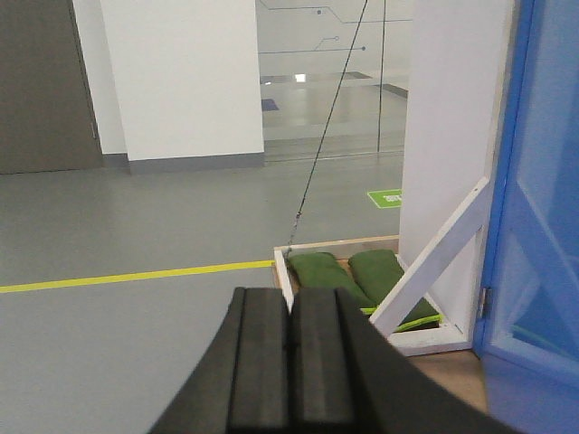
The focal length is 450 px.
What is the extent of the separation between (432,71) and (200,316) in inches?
45.90

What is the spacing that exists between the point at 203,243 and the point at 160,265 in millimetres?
249

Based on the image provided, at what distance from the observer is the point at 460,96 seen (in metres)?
1.289

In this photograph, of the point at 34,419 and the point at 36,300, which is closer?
the point at 34,419

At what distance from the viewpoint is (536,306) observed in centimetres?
107.4

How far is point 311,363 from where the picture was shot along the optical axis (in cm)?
9.2

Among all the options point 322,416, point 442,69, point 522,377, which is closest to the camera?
point 322,416

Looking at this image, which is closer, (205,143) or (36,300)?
(36,300)

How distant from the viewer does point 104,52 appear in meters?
3.146

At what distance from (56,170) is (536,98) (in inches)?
130.02

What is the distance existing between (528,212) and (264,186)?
6.450 feet

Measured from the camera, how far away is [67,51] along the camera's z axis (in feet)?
10.178

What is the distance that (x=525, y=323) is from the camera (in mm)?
1116

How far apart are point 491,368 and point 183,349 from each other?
3.089ft

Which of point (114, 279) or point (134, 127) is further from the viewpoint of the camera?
point (134, 127)

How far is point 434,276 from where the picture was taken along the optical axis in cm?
128.1

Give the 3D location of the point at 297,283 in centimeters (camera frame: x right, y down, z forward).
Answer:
(3.9, 32.3, 177.7)

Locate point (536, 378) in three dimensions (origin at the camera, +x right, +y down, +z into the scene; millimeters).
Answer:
(590, 417, 1065)

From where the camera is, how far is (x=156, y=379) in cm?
136.3

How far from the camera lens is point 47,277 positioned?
6.408 feet

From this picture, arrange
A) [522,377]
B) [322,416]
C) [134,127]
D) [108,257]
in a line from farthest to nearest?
[134,127]
[108,257]
[522,377]
[322,416]

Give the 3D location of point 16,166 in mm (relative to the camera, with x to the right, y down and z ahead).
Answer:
(-1997, -263, 3343)

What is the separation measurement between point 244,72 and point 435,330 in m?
2.225
